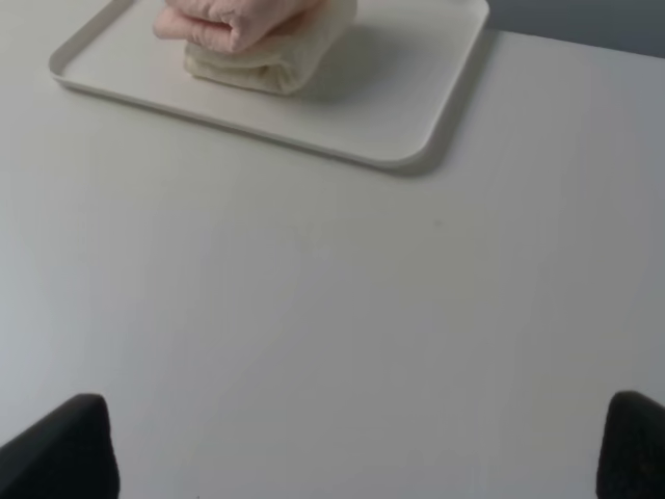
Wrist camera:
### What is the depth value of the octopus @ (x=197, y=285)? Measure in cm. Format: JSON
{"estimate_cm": null}

### Can you see the tray? Format: JSON
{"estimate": true}

### How far into the scene is the stacked pink towel, counting from the camera? Measure in cm. Format: JSON
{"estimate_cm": 51.4}

